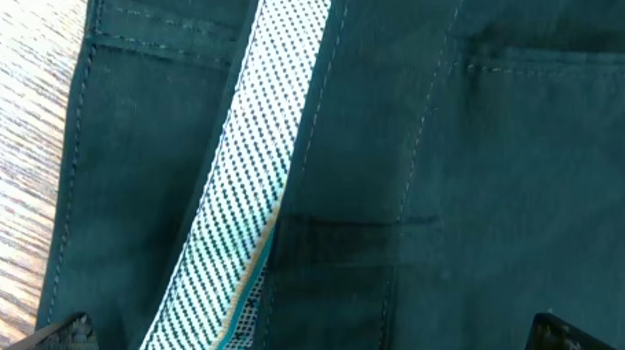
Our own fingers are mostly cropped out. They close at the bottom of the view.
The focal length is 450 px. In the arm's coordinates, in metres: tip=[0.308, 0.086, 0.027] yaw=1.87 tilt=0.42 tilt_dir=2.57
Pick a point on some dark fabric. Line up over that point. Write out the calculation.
Dark fabric: pixel (147, 106)
Where the gripper would land: (275, 279)
Gap right in the image ≈ -0.031 m
Gap up in the image ≈ 0.047 m
Image right, in the arm's axes = (cos(yaw), sin(yaw)) = (cos(1.87), sin(1.87)) = (-0.295, 0.956)
Image up, in the arm's axes = (-sin(yaw), cos(yaw)) = (-0.956, -0.295)
Move = gap right · image right + gap up · image up = -0.031 · (-0.295, 0.956) + 0.047 · (-0.956, -0.295) = (-0.036, -0.044) m
Goal = tip + move = (0.308, 0.086) + (-0.036, -0.044) = (0.272, 0.042) m
Distance to move = √((-0.036)² + (-0.044)²) = 0.057 m
Lined up already (within 0.02 m)? 0.057 ≥ 0.02, so no
